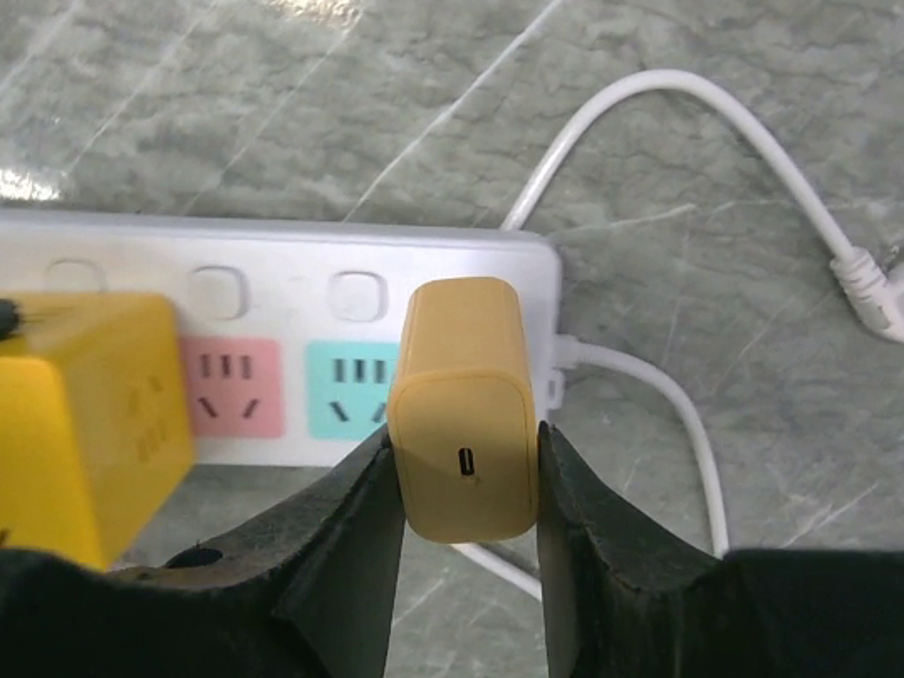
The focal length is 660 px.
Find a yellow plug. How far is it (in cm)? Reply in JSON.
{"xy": [460, 401], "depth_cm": 12.2}
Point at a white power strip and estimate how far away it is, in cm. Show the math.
Location: (292, 309)
Edges: (246, 464), (256, 221)
Span in pixels = sqrt((256 - 246)**2 + (464 - 221)**2) = 243 px
Physical span ~ 7.9 cm
Depth = focal length * physical span / span in pixels = 660 * 7.9 / 243 = 21.5 cm
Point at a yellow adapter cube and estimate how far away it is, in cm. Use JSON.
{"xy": [69, 443], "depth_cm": 14.8}
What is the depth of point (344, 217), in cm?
23.0
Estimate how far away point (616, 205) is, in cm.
23.7
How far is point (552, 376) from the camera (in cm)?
22.4
